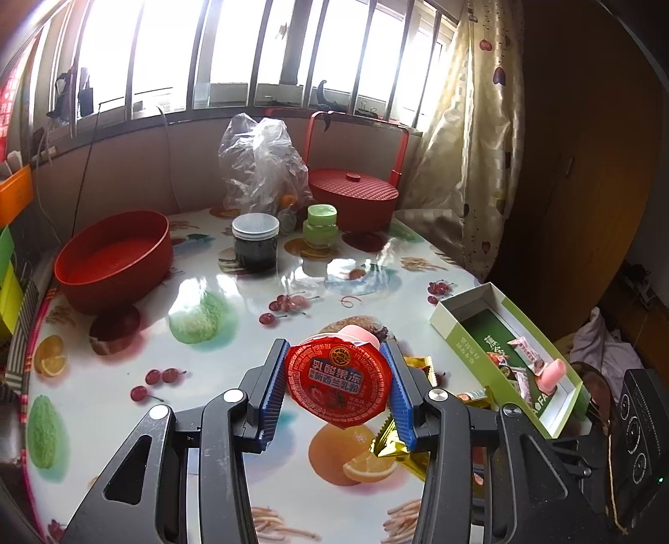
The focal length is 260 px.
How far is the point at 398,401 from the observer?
0.08m

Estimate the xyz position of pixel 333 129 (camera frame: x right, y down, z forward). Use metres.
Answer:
(0.003, -0.387, 0.575)

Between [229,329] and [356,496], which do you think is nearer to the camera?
[356,496]

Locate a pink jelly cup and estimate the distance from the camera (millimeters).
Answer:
[340,383], 102 millimeters

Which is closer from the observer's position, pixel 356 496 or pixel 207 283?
pixel 356 496

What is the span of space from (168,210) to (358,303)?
45.6 cm

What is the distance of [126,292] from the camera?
249 mm

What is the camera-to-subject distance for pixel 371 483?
16.6 centimetres

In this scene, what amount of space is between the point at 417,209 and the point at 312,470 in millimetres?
763

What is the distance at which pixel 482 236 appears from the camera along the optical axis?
2.323ft

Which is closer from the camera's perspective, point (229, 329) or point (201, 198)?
point (229, 329)

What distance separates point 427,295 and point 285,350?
31.9 centimetres

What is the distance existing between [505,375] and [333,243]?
0.34 m

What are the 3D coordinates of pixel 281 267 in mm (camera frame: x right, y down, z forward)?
(-75, -20, 377)

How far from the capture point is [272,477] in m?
0.16

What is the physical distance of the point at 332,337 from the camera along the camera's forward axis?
105 mm

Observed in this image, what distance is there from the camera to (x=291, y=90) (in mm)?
511

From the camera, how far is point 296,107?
1.670 ft
